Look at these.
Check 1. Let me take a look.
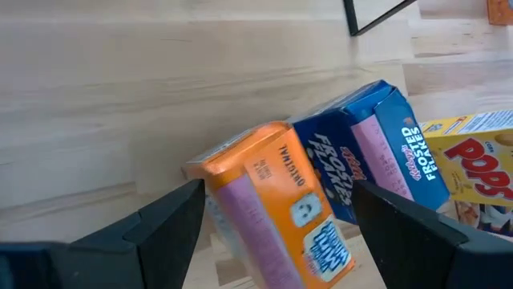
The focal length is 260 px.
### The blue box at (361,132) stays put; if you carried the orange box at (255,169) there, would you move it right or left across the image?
Right

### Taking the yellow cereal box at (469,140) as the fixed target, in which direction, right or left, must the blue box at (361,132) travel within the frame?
Right

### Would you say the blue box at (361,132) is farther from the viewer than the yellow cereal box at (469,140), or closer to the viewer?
Closer

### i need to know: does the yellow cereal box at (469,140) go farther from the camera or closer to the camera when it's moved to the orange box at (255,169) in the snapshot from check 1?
Closer

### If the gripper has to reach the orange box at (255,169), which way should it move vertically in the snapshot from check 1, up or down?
Up

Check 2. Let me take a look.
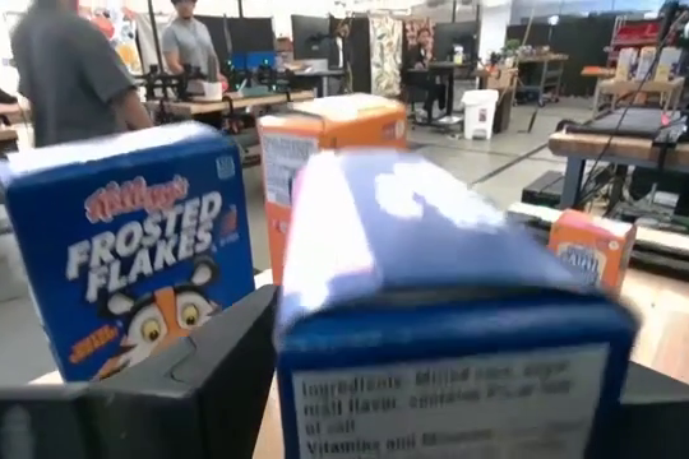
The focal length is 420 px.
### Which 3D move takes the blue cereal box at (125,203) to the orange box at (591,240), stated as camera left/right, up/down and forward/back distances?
33.8 centimetres to the right, 1.7 centimetres down, 30.6 centimetres forward

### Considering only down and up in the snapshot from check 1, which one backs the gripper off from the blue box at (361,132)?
Down

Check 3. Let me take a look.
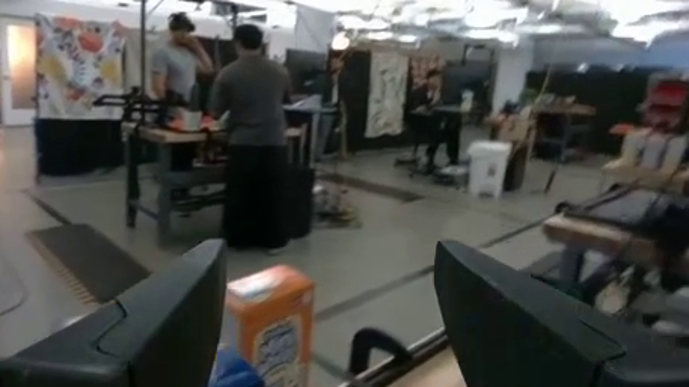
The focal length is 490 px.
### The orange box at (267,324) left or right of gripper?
Left

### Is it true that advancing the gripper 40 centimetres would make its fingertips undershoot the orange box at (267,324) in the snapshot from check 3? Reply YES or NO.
NO

